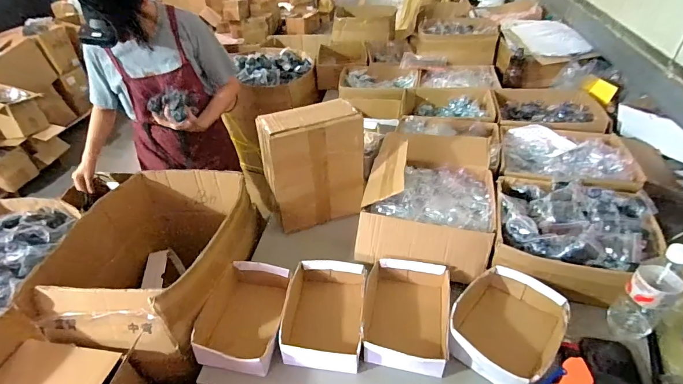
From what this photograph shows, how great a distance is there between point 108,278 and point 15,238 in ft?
1.035

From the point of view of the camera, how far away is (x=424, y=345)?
2.545 ft

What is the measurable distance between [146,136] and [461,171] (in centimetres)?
114.3

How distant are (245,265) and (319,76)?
4.021 feet

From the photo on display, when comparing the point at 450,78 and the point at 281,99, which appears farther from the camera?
the point at 281,99

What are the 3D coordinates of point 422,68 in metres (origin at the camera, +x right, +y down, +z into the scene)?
(0.342, -0.537, 1.701)

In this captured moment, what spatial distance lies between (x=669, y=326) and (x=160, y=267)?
1.209 m

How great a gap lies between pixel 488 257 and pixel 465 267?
0.053 meters

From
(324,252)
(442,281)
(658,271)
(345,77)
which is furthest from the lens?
(345,77)

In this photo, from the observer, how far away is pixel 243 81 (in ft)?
5.730

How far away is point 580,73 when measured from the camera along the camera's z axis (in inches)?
59.79

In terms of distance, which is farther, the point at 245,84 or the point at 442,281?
the point at 245,84

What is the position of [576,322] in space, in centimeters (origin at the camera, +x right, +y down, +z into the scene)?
(48.7, 27.4, 82.9)

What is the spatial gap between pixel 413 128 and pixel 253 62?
0.986 m

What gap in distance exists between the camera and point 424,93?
1.572 m

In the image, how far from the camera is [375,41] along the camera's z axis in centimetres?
202.8

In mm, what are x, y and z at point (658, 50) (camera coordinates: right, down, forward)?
(823, -370, 1082)

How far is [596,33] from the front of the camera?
149.5 centimetres

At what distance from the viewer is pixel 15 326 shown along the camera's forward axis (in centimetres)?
72.0

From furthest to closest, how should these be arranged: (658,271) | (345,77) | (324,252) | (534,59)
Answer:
(345,77) → (534,59) → (324,252) → (658,271)

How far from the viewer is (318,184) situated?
1.024m

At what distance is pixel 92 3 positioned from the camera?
3.247ft
